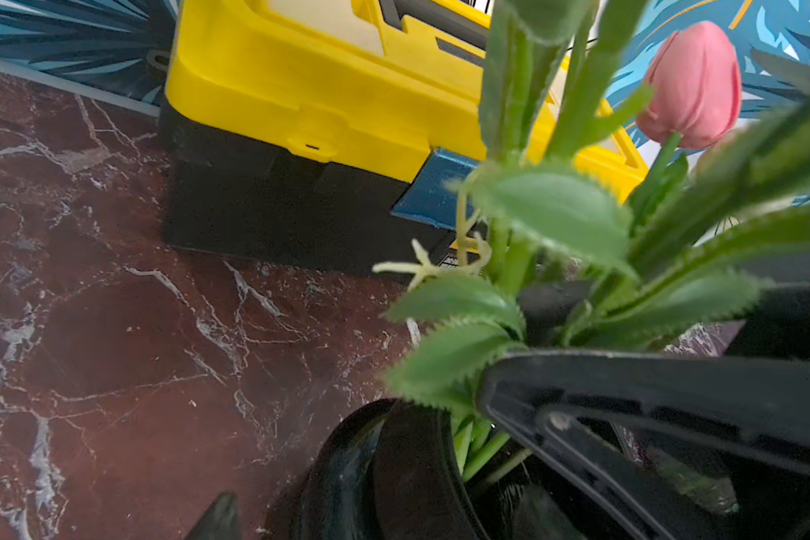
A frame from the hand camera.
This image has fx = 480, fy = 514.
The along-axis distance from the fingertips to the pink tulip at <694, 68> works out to 0.12m.
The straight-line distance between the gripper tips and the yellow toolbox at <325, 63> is 0.20m.
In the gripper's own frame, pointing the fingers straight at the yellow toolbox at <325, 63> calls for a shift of 0.03m to the left and 0.05m up.
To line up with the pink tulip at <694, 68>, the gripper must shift right.
